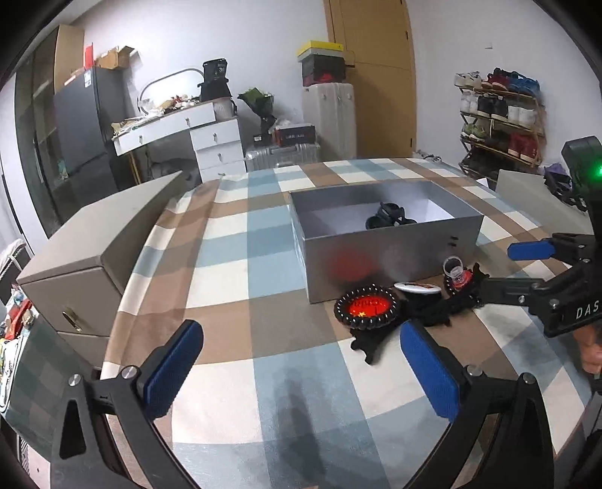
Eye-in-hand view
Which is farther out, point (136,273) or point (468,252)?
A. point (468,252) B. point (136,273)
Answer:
B
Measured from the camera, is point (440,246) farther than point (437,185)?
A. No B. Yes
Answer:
A
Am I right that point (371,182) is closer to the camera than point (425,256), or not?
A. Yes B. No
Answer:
B
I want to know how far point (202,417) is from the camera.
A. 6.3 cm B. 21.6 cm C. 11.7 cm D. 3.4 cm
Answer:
C
